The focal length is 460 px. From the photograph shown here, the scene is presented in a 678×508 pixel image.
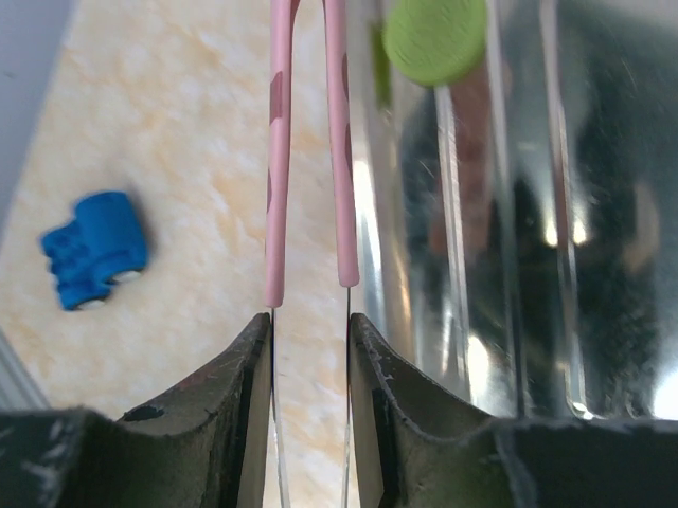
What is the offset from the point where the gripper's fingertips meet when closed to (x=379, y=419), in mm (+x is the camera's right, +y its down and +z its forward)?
(15, 5, -76)

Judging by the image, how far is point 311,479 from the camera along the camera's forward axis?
25.6 centimetres

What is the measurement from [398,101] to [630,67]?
91 mm

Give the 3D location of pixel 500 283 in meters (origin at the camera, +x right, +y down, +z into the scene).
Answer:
(0.070, 0.013, 0.199)

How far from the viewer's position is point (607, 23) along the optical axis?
173mm

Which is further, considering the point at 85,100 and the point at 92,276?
the point at 85,100

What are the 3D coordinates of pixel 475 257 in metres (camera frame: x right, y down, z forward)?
(0.060, 0.002, 0.203)

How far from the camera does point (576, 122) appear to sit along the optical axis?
0.18m

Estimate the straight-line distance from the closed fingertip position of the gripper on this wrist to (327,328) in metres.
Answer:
0.10

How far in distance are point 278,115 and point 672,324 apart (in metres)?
0.16

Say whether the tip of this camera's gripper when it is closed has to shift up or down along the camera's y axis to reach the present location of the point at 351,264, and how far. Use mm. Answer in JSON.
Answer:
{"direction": "up", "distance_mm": 18}

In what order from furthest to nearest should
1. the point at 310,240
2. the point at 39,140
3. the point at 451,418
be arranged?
the point at 39,140
the point at 310,240
the point at 451,418

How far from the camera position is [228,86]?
264 millimetres

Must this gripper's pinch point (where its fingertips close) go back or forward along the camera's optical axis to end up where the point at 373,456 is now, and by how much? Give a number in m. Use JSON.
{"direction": "back", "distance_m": 0.070}

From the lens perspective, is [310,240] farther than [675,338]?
Yes

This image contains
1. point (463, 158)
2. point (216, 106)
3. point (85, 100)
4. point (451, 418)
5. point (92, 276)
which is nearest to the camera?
point (451, 418)

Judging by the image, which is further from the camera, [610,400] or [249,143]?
[249,143]

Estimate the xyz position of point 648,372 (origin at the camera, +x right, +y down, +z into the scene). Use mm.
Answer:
(118, 45, 175)

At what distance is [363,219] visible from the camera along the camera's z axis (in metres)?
0.23

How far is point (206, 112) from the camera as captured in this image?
273mm

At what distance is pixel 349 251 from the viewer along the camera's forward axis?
154 millimetres

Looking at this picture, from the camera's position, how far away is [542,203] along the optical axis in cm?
18.9

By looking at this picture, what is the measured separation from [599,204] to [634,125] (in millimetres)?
31

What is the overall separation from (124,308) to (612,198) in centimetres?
30.4

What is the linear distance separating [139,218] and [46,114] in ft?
0.44

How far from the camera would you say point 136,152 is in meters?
0.30

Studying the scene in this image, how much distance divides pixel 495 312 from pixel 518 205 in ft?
0.15
